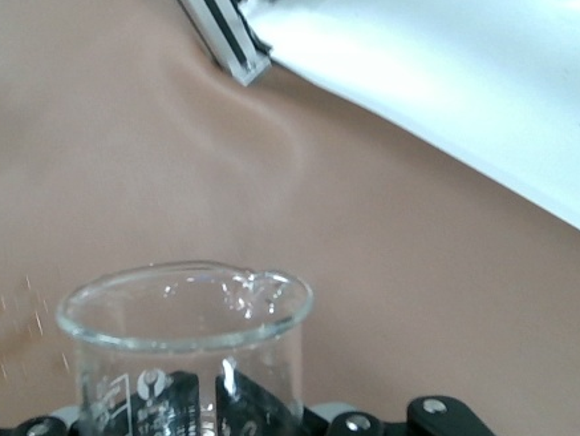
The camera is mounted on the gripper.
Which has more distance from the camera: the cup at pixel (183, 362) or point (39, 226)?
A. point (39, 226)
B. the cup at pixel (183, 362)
A
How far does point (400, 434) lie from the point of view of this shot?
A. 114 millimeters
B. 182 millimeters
A
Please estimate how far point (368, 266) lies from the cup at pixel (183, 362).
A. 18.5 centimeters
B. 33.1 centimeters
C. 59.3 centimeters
B
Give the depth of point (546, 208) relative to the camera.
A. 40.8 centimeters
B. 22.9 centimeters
A
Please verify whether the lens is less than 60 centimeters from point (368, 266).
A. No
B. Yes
B
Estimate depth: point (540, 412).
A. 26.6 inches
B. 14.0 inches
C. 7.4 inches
B
